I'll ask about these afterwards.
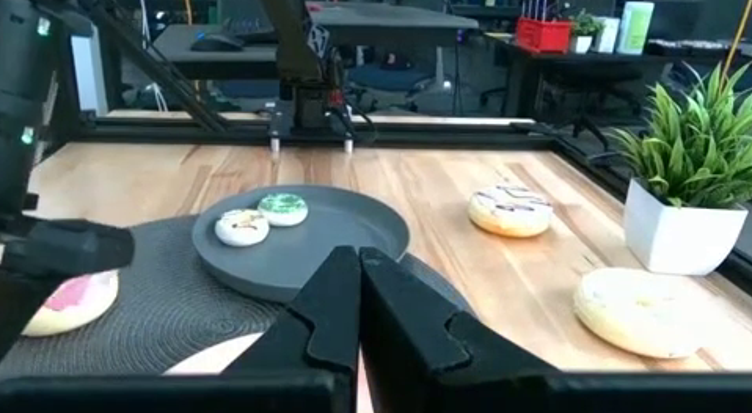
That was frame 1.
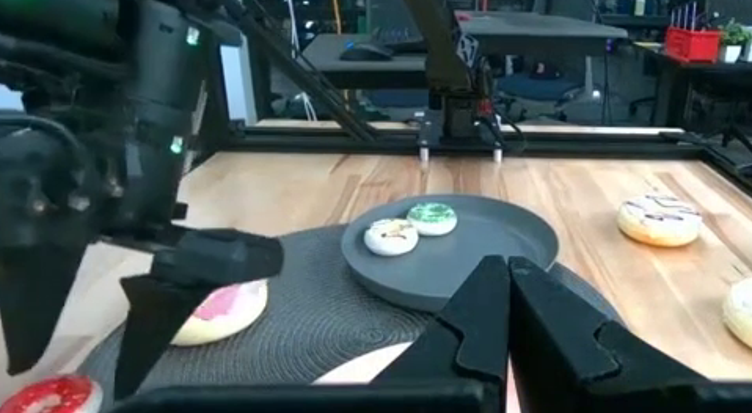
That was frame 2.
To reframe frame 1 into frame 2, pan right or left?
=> Left.
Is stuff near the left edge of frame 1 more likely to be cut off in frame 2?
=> No.
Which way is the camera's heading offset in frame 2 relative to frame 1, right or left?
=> Left.
